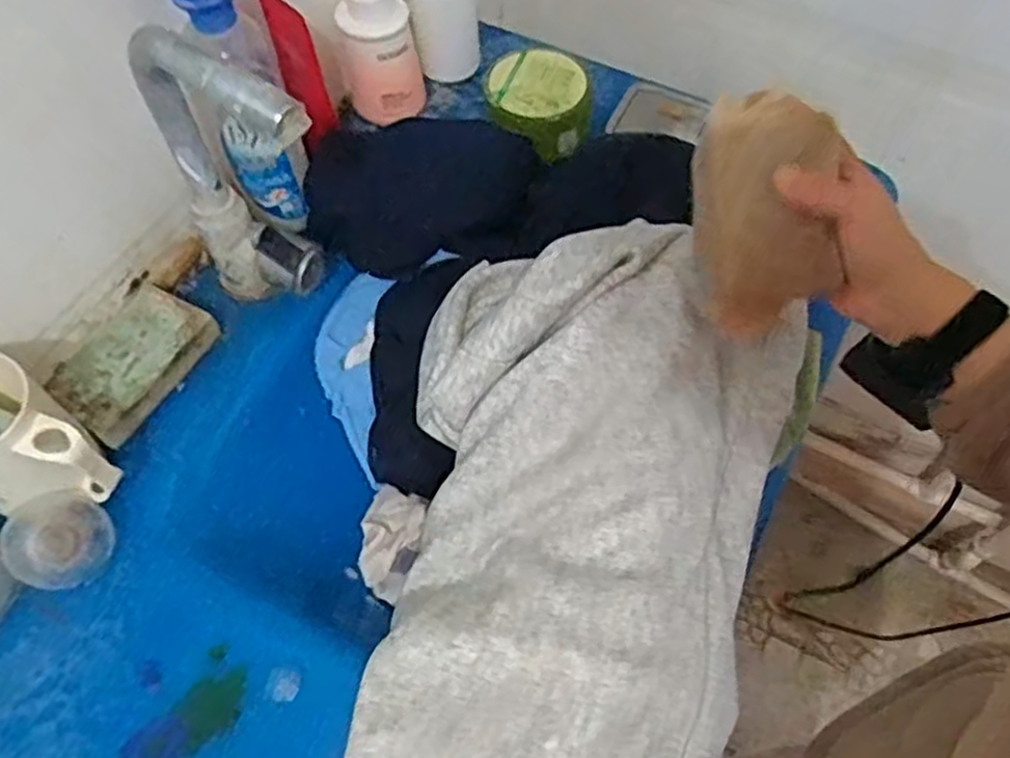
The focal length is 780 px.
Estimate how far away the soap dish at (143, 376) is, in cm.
60.9
